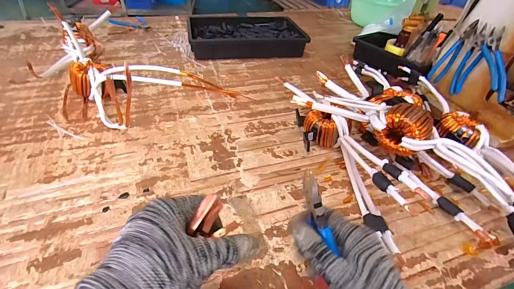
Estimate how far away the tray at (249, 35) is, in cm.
90.3
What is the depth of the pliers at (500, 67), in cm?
53.4
